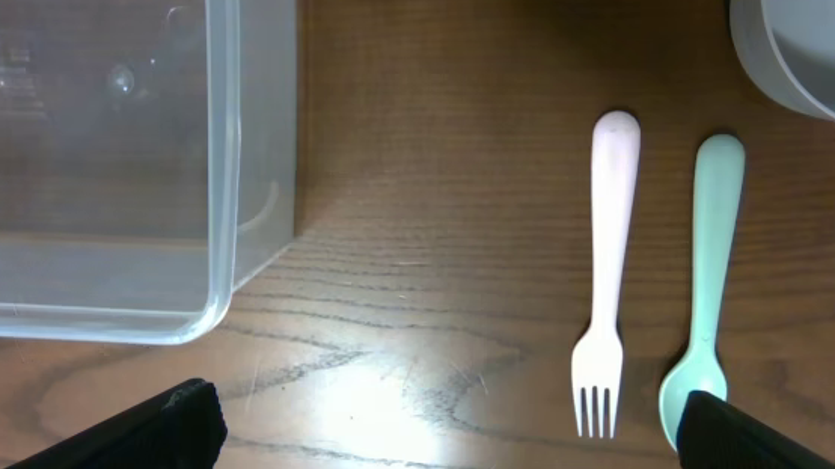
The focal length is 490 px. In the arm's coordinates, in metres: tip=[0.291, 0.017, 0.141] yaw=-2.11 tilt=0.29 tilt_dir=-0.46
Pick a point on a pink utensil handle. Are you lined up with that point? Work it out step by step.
Pink utensil handle: pixel (617, 141)
Where the gripper would land: (451, 272)
Error right in the picture ≈ 0.076 m
Error up in the picture ≈ 0.065 m
Picture right, in the arm's axes = (cos(yaw), sin(yaw)) = (cos(-2.11), sin(-2.11)) = (-0.513, -0.858)
Picture up, in the arm's axes = (-sin(yaw), cos(yaw)) = (0.858, -0.513)
Move = error right * picture right + error up * picture up = 0.076 * (-0.513, -0.858) + 0.065 * (0.858, -0.513) = (0.017, -0.099) m
Target = tip + move = (0.291, 0.017) + (0.017, -0.099) = (0.308, -0.082) m
Distance to move = sqrt(0.017^2 + (-0.099)^2) = 0.100 m
Lined up (within 0.02 m)? 0.100 >= 0.02, so no
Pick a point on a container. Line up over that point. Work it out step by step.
Container: pixel (131, 70)
Where the gripper would land: (451, 272)
Error right in the picture ≈ -0.157 m
Error up in the picture ≈ 0.098 m
Picture right, in the arm's axes = (cos(yaw), sin(yaw)) = (cos(-2.11), sin(-2.11)) = (-0.513, -0.858)
Picture up, in the arm's axes = (-sin(yaw), cos(yaw)) = (0.858, -0.513)
Move = error right * picture right + error up * picture up = -0.157 * (-0.513, -0.858) + 0.098 * (0.858, -0.513) = (0.165, 0.084) m
Target = tip + move = (0.291, 0.017) + (0.165, 0.084) = (0.456, 0.101) m
Distance to move = sqrt(0.165^2 + 0.084^2) = 0.185 m
Already lined up (within 0.02 m)? 0.185 >= 0.02, so no
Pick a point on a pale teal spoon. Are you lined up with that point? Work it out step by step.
Pale teal spoon: pixel (721, 159)
Where the gripper would land: (451, 272)
Error right in the picture ≈ 0.125 m
Error up in the picture ≈ 0.057 m
Picture right, in the arm's axes = (cos(yaw), sin(yaw)) = (cos(-2.11), sin(-2.11)) = (-0.513, -0.858)
Picture up, in the arm's axes = (-sin(yaw), cos(yaw)) = (0.858, -0.513)
Move = error right * picture right + error up * picture up = 0.125 * (-0.513, -0.858) + 0.057 * (0.858, -0.513) = (-0.015, -0.136) m
Target = tip + move = (0.291, 0.017) + (-0.015, -0.136) = (0.276, -0.119) m
Distance to move = sqrt((-0.015)^2 + (-0.136)^2) = 0.137 m
Lined up (within 0.02 m)? 0.137 >= 0.02, so no
